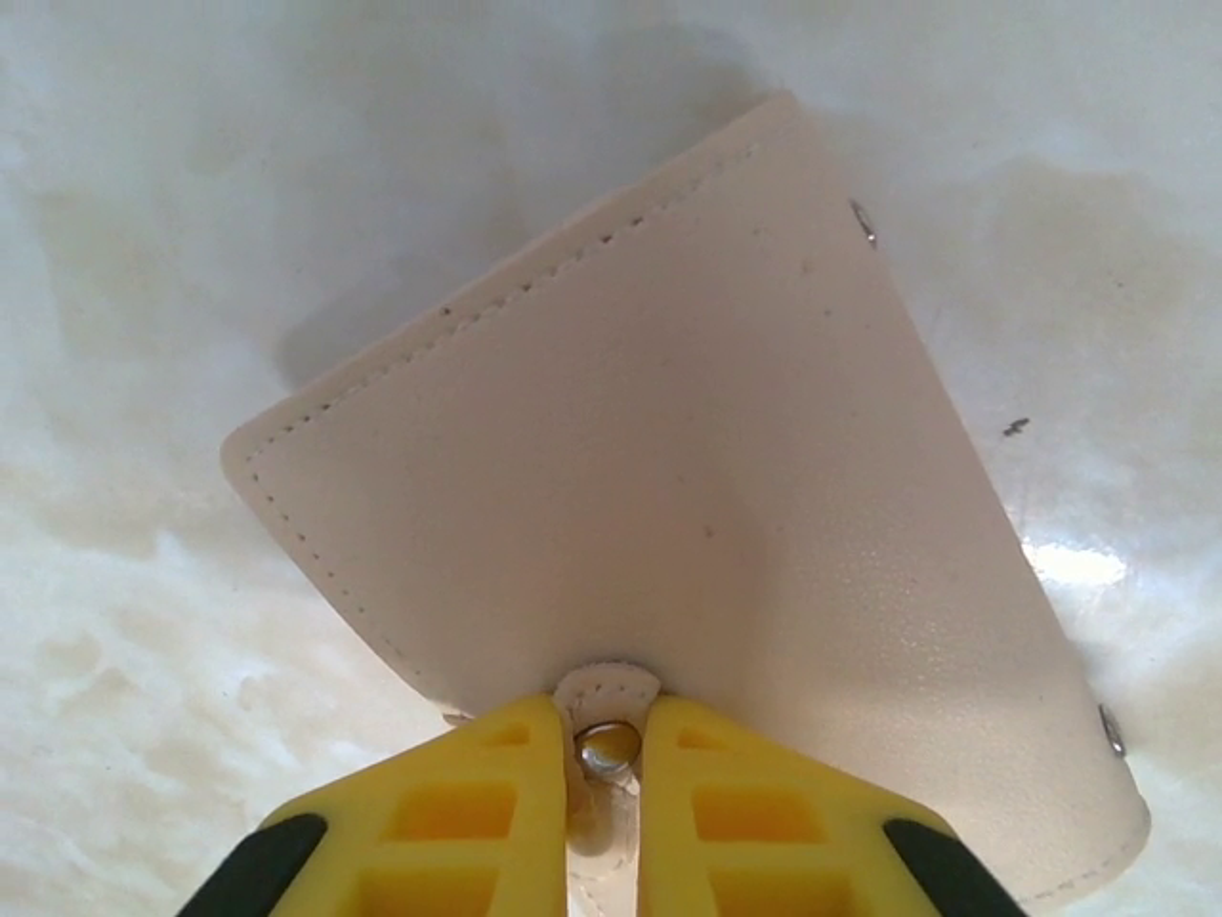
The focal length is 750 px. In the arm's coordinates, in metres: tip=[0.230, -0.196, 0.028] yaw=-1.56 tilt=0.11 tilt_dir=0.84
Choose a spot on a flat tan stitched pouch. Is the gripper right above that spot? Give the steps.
Flat tan stitched pouch: pixel (688, 480)
Where the gripper would land: (604, 739)
Offset right in the image ≈ 0.008 m
Offset up in the image ≈ 0.035 m
Image right, in the arm's axes = (cos(yaw), sin(yaw)) = (cos(-1.56), sin(-1.56)) = (0.011, -1.000)
Image up, in the arm's axes = (-sin(yaw), cos(yaw)) = (1.000, 0.011)
Move = offset right * image right + offset up * image up = 0.008 * (0.011, -1.000) + 0.035 * (1.000, 0.011) = (0.035, -0.008) m
New position = tip + move = (0.230, -0.196) + (0.035, -0.008) = (0.265, -0.204) m
Length of the move = sqrt(0.035^2 + (-0.008)^2) = 0.036 m
Lined up (within 0.02 m)? 0.036 >= 0.02, so no
